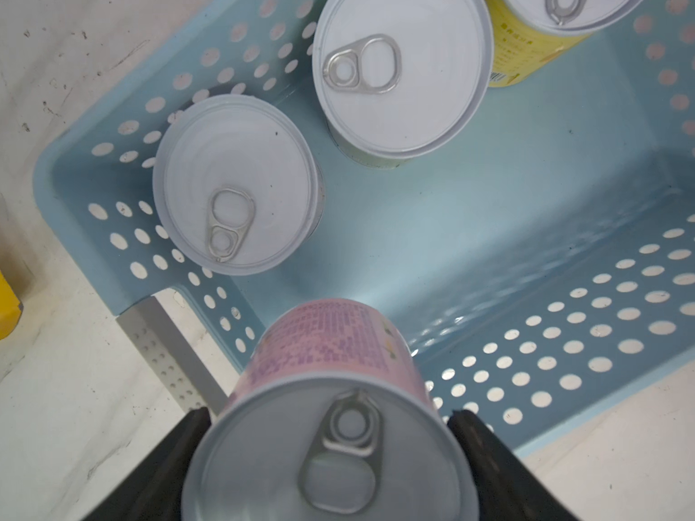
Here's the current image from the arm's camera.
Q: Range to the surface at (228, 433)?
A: Roughly 2.9 inches.
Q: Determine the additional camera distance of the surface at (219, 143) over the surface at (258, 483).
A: Roughly 2.1 inches.
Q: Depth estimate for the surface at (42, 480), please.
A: Roughly 9.1 inches.
